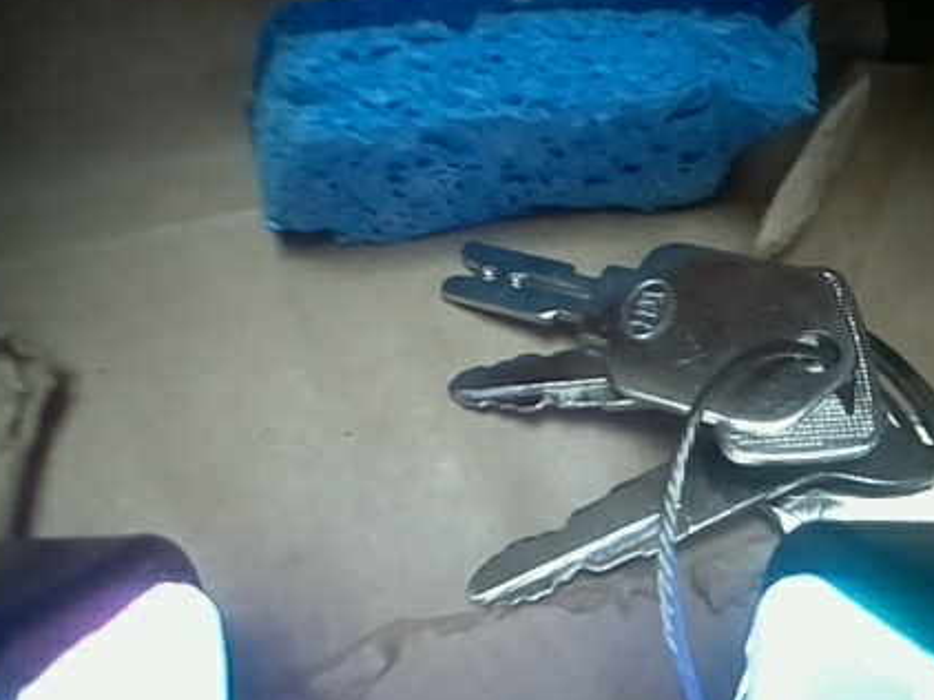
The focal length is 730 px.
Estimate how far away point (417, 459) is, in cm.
9.1
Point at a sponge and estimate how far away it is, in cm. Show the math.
Pixel: (419, 111)
Opposite edges: (252, 132), (814, 62)
Apparent size = sqrt((814 - 252)^2 + (132 - 62)^2) = 566 px
Actual size: about 7.1 cm
Distance from the camera = focal length * actual size / apparent size = 730 * 7.1 / 566 = 9.2 cm
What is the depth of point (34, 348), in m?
0.091
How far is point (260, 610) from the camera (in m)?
0.081
